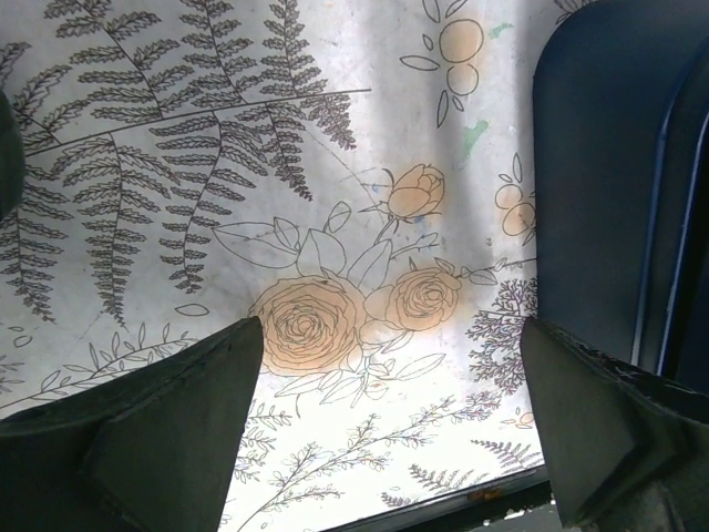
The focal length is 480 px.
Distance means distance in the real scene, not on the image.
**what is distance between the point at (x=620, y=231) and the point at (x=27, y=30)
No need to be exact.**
6 inches

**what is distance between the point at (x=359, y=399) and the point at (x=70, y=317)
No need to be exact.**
4 inches

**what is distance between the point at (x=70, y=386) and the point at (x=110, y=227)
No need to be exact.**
2 inches

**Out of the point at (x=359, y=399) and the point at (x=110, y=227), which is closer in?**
the point at (x=110, y=227)

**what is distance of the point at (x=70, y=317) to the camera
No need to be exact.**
6 inches

